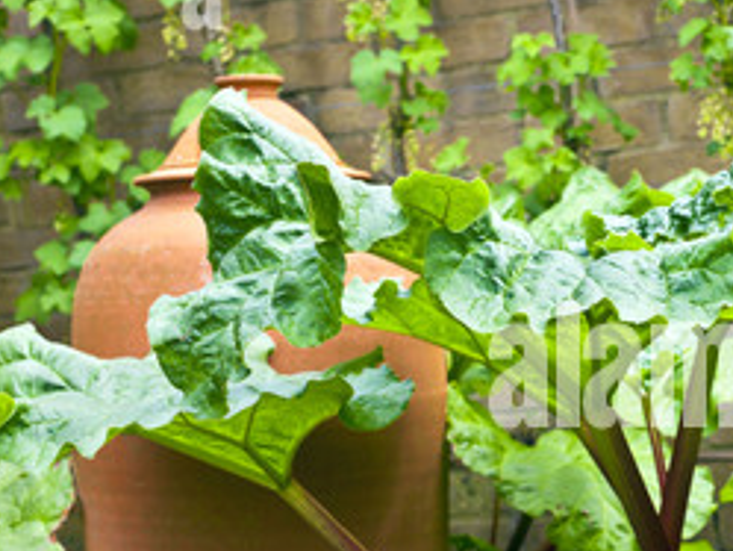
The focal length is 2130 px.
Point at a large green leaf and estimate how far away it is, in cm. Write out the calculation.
Pixel: (284, 246)
Edges: (157, 352), (428, 175)
Span in the image = √((428 - 157)² + (352 - 175)²) = 324 px
Physical span ≈ 24.6 cm
Depth = focal length × physical span / span in the image = 2130 × 24.6 / 324 = 161.7 cm
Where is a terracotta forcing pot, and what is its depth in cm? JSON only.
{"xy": [234, 543], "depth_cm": 206.9}
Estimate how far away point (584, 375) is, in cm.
179.0
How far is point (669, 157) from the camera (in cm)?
282.0
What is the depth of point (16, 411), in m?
1.827
